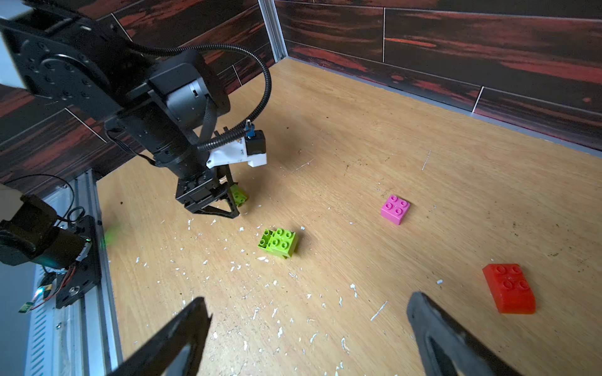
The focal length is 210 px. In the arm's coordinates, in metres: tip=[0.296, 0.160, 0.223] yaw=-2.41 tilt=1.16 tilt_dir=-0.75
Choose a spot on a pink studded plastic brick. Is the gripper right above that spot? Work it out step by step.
Pink studded plastic brick: pixel (393, 209)
Going straight down, the gripper lands at: (338, 347)
Offset right in the picture: about 0.102 m
Offset up in the picture: about 0.160 m
Picture right, in the arm's axes = (cos(yaw), sin(yaw)) = (cos(-2.41), sin(-2.41)) = (-0.744, -0.668)
Picture up, in the arm's axes = (-sin(yaw), cos(yaw)) = (0.668, -0.744)
Move = offset right * picture right + offset up * picture up = 0.102 * (-0.744, -0.668) + 0.160 * (0.668, -0.744) = (0.031, -0.187) m
Target = tip + move = (0.296, 0.160) + (0.031, -0.187) = (0.327, -0.027) m
Length of the move = sqrt(0.031^2 + (-0.187)^2) = 0.190 m
Lined up (within 0.02 m)? 0.190 >= 0.02, so no
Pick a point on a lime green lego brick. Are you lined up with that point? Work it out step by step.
Lime green lego brick: pixel (241, 197)
Going straight down, the gripper lands at: (338, 347)
Offset right in the picture: about -0.166 m
Offset up in the picture: about 0.222 m
Picture right, in the arm's axes = (cos(yaw), sin(yaw)) = (cos(-2.41), sin(-2.41)) = (-0.744, -0.668)
Picture up, in the arm's axes = (-sin(yaw), cos(yaw)) = (0.668, -0.744)
Move = offset right * picture right + offset up * picture up = -0.166 * (-0.744, -0.668) + 0.222 * (0.668, -0.744) = (0.272, -0.054) m
Target = tip + move = (0.296, 0.160) + (0.272, -0.054) = (0.568, 0.106) m
Length of the move = sqrt(0.272^2 + (-0.054)^2) = 0.277 m
Lined up (within 0.02 m)? 0.277 >= 0.02, so no
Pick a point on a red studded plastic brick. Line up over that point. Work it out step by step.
Red studded plastic brick: pixel (509, 286)
Going straight down, the gripper lands at: (338, 347)
Offset right in the picture: about 0.199 m
Offset up in the picture: about 0.050 m
Picture right, in the arm's axes = (cos(yaw), sin(yaw)) = (cos(-2.41), sin(-2.41)) = (-0.744, -0.668)
Picture up, in the arm's axes = (-sin(yaw), cos(yaw)) = (0.668, -0.744)
Move = offset right * picture right + offset up * picture up = 0.199 * (-0.744, -0.668) + 0.050 * (0.668, -0.744) = (-0.115, -0.170) m
Target = tip + move = (0.296, 0.160) + (-0.115, -0.170) = (0.181, -0.010) m
Length of the move = sqrt((-0.115)^2 + (-0.170)^2) = 0.205 m
Lined up before moving (within 0.02 m)? 0.205 >= 0.02, so no
